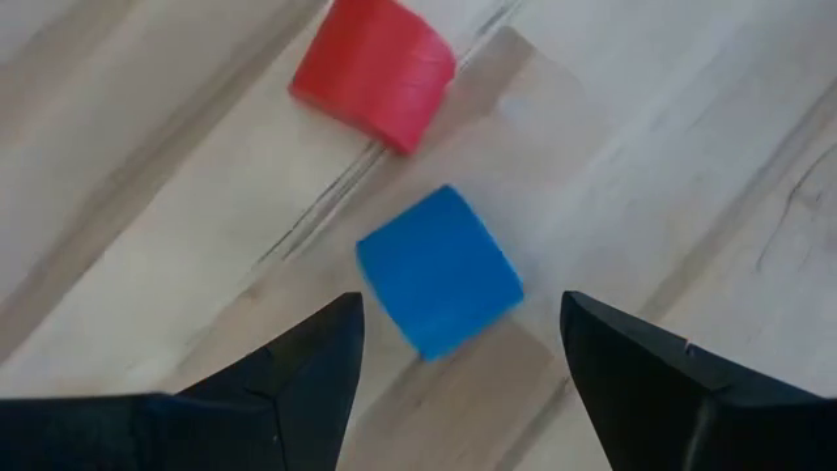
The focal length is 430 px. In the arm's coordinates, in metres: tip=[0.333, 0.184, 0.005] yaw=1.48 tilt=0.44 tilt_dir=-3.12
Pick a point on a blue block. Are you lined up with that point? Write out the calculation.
Blue block: pixel (437, 268)
Going straight down, the gripper lands at: (468, 309)
Gap right in the picture ~ -0.008 m
Gap up in the picture ~ 0.010 m
Picture right, in the arm's axes = (cos(yaw), sin(yaw)) = (cos(1.48), sin(1.48)) = (0.091, 0.996)
Picture up, in the arm's axes = (-sin(yaw), cos(yaw)) = (-0.996, 0.091)
Move = gap right * picture right + gap up * picture up = -0.008 * (0.091, 0.996) + 0.010 * (-0.996, 0.091) = (-0.011, -0.007) m
Target = tip + move = (0.333, 0.184) + (-0.011, -0.007) = (0.322, 0.177) m
Distance to move = sqrt((-0.011)**2 + (-0.007)**2) = 0.013 m
Lined up (within 0.02 m)? 0.013 < 0.02, so yes
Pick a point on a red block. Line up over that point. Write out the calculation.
Red block: pixel (375, 71)
Going straight down, the gripper lands at: (468, 309)
Gap right in the picture ~ -0.024 m
Gap up in the picture ~ 0.060 m
Picture right, in the arm's axes = (cos(yaw), sin(yaw)) = (cos(1.48), sin(1.48)) = (0.091, 0.996)
Picture up, in the arm's axes = (-sin(yaw), cos(yaw)) = (-0.996, 0.091)
Move = gap right * picture right + gap up * picture up = -0.024 * (0.091, 0.996) + 0.060 * (-0.996, 0.091) = (-0.062, -0.018) m
Target = tip + move = (0.333, 0.184) + (-0.062, -0.018) = (0.271, 0.166) m
Distance to move = sqrt((-0.062)**2 + (-0.018)**2) = 0.065 m
Lined up before moving (within 0.02 m)? 0.065 >= 0.02, so no
